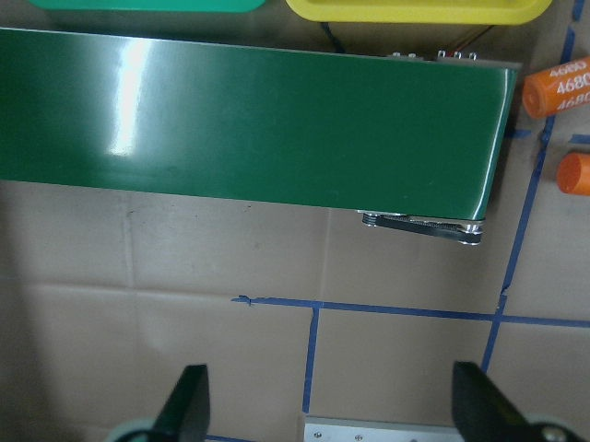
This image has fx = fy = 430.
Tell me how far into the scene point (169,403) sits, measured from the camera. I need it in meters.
It's about 0.120 m away.
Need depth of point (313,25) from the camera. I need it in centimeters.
About 44.5 cm.
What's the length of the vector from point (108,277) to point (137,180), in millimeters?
It's about 190 mm.
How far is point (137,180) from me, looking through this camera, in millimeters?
The depth is 435 mm.
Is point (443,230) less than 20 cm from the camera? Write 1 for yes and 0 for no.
0
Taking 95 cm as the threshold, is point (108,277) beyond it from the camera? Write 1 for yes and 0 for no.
0
